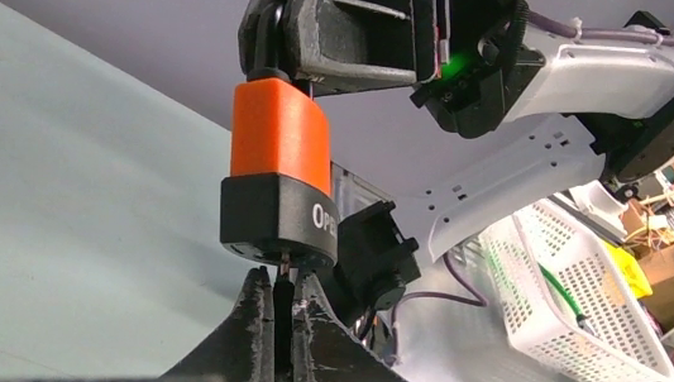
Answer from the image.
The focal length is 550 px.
Which one is closer to the lens, the surface at (632, 53) or the surface at (300, 36), in this image?
A) the surface at (632, 53)
B) the surface at (300, 36)

B

What's the distance to the surface at (199, 65) from the camera position?
A) 455cm
B) 138cm
C) 251cm
D) 76cm

D

Tell me whether the surface at (558, 224) is closer to the camera than the surface at (345, 14).
A) Yes
B) No

B

What is the depth separation between the surface at (592, 76) and the surface at (139, 247), the farther of the two?
A) 37cm
B) 26cm
C) 18cm
D) 12cm

D

The surface at (345, 14) is how far from the surface at (592, 76)?
A) 28cm
B) 14cm
C) 56cm
D) 7cm

A

